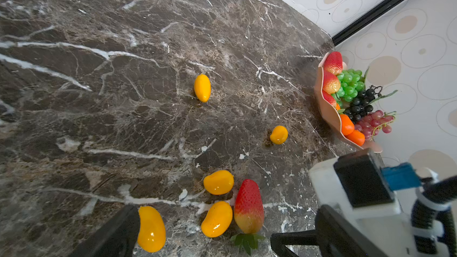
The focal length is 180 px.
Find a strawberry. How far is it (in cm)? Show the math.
Position in the image: (330, 82)
Opposite edges: (330, 93), (332, 73)
Span in pixels = sqrt((332 - 330)**2 + (93 - 73)**2) = 20 px
Actual span ~ 4.3 cm
Depth = focal length * actual span / span in pixels = 180 * 4.3 / 20 = 38.7 cm
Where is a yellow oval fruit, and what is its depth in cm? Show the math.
Position in the image: (217, 221)
Opposite edges: (207, 214), (229, 225)
Span in pixels = sqrt((229 - 207)**2 + (225 - 214)**2) = 25 px
Actual span ~ 2.8 cm
Depth = focal length * actual span / span in pixels = 180 * 2.8 / 25 = 20.2 cm
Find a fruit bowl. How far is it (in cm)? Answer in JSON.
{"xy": [330, 115], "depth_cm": 38.5}
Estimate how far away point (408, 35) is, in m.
0.640
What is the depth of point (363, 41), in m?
0.746
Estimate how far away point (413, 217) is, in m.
0.112
